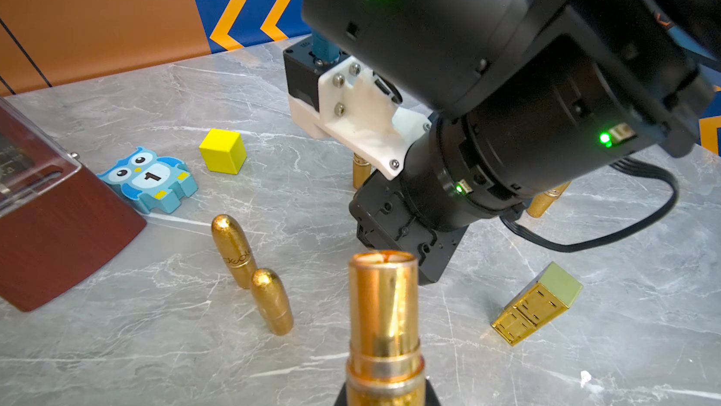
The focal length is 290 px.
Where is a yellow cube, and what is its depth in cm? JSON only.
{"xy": [222, 148], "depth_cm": 28.5}
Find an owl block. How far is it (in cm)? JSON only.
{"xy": [150, 178], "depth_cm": 26.7}
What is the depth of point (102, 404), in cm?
18.4
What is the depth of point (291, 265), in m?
0.255
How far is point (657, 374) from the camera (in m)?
0.240
